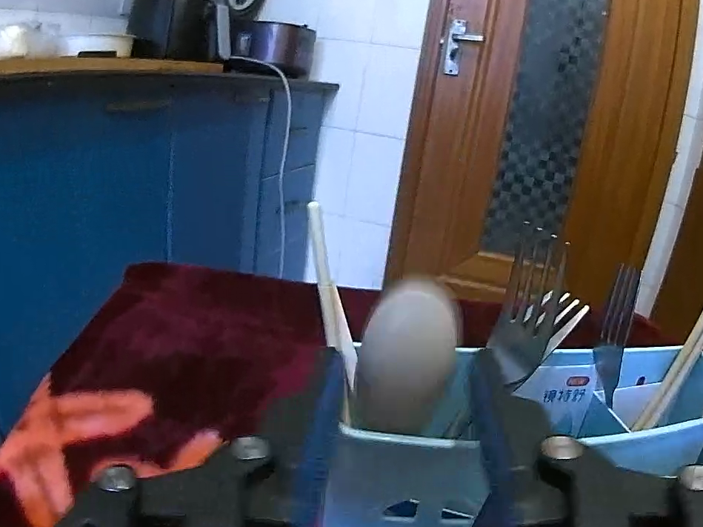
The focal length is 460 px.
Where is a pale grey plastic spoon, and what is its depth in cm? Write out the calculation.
Location: (408, 353)
Endpoints: (360, 347), (455, 364)
Apparent size = √((455 − 360)² + (364 − 347)²) = 97 px
Actual size ≈ 3.0 cm
Distance from the camera = focal length × actual size ÷ apparent size = 460 × 3.0 ÷ 97 = 14.2 cm
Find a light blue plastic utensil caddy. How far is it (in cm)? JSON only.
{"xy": [407, 520], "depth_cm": 13.2}
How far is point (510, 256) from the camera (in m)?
1.49
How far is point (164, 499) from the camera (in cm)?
6.2
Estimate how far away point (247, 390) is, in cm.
27.8
